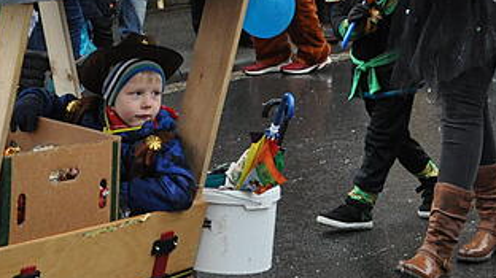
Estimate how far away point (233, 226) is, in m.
4.129
